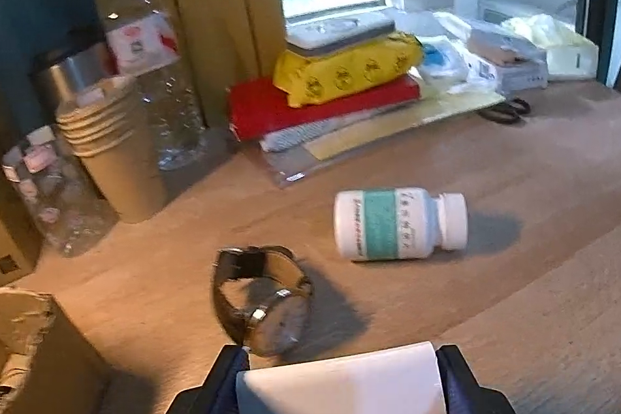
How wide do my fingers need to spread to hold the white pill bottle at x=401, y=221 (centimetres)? 4.1 cm
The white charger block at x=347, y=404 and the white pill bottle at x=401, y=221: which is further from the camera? the white pill bottle
